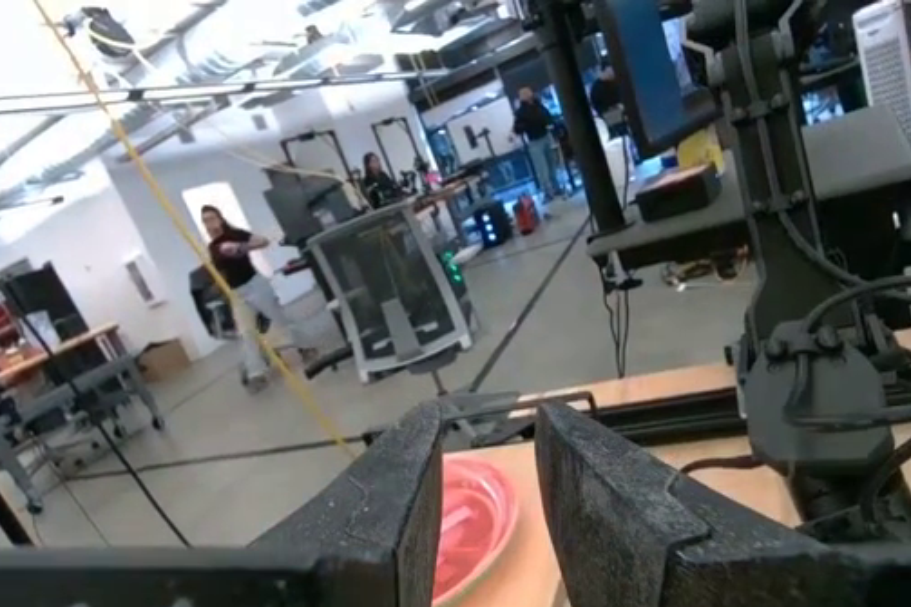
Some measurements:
Looking through the camera, the pink plate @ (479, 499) is about 0.38 m away.
Judging by the wrist camera, the tool tip reaches alignment with the pink plate by moving down.
